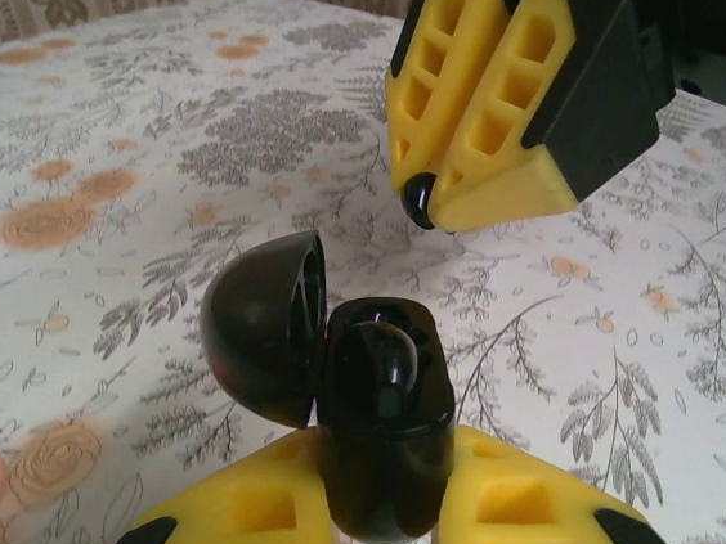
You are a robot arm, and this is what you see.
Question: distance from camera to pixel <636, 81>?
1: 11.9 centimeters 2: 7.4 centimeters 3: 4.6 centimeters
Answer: 1

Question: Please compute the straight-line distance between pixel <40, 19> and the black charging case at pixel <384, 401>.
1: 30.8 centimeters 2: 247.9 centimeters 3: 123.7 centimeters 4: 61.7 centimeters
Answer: 4

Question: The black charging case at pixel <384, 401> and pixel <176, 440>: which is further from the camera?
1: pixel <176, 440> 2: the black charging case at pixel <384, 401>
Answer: 1

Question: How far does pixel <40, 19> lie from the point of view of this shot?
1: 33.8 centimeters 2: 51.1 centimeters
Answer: 2

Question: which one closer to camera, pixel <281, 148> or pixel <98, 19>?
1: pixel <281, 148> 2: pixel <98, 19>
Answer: 1

